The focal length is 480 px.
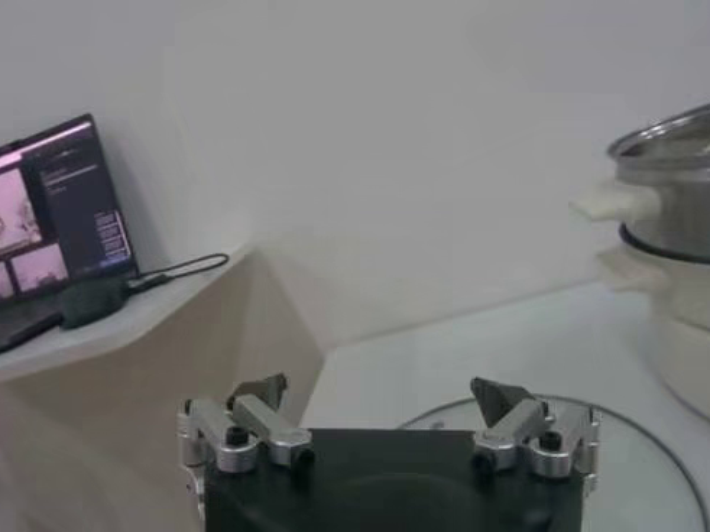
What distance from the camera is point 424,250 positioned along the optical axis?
0.704 m

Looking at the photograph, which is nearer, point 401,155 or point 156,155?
point 401,155

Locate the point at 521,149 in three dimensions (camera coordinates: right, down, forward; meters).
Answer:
(0.227, -0.159, 0.645)

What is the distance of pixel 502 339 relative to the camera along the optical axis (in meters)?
0.608

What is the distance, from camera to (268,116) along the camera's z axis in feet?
2.257

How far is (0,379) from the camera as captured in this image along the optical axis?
1.530 ft

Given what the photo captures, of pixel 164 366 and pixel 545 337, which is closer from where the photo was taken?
pixel 545 337

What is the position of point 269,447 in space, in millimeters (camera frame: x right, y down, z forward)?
(-28, 60, 158)

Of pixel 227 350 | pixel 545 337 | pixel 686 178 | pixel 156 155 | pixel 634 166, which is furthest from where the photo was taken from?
pixel 227 350

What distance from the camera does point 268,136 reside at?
0.695 m

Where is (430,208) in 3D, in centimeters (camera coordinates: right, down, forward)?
(10.8, -8.2, 68.6)

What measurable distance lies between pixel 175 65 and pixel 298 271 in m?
0.348

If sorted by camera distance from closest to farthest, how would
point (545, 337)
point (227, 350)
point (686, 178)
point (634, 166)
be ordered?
point (686, 178)
point (634, 166)
point (545, 337)
point (227, 350)

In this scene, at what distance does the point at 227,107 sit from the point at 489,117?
0.372 m

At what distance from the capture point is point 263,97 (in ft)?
2.235

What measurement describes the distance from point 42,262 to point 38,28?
13.77 inches

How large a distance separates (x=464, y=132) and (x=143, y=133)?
47.7 centimetres

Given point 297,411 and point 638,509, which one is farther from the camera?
point 297,411

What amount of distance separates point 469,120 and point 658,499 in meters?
0.486

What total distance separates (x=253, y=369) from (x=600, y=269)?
578 mm

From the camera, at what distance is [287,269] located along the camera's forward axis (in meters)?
0.746

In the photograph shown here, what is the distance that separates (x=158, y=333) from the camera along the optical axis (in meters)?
0.807

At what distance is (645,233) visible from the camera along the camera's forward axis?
1.189 feet
